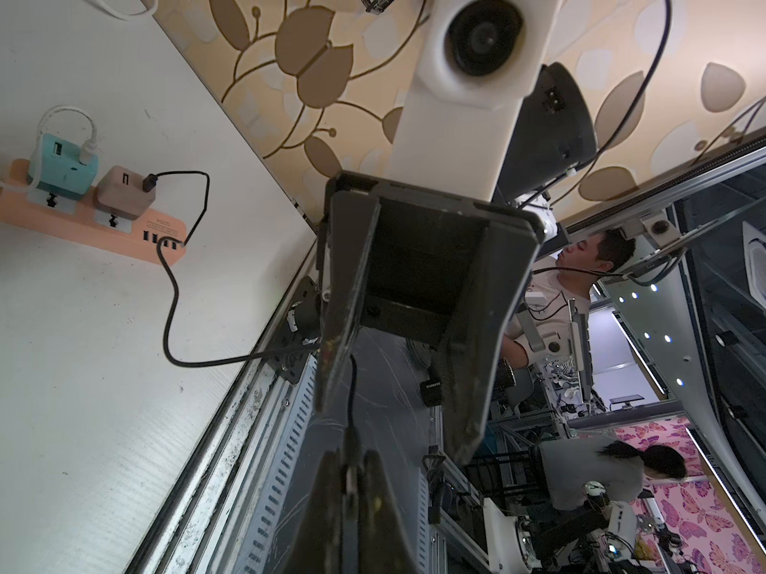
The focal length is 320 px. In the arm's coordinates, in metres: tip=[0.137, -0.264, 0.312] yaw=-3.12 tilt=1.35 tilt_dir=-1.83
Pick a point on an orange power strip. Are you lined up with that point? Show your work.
Orange power strip: at (92, 224)
Where the gripper would land, going straight down: (28, 547)
Gap right in the image ≈ -0.090 m (measured in the arm's xy plane; from this camera angle, the point appears right of the landing spot)
Gap up in the image ≈ 0.231 m
Image right, in the arm's axes = (cos(yaw), sin(yaw)) = (cos(-3.12), sin(-3.12)) = (-1.000, -0.022)
Image up, in the arm's axes = (-sin(yaw), cos(yaw)) = (0.022, -1.000)
Move = gap right × image right + gap up × image up = -0.090 × (-1.000, -0.022) + 0.231 × (0.022, -1.000) = (0.095, -0.229) m
Target = tip + move = (0.137, -0.264) + (0.095, -0.229) = (0.232, -0.493) m
Distance to move = √(0.095² + (-0.229)²) = 0.248 m
Lined up (within 0.02 m)? 0.248 ≥ 0.02, so no
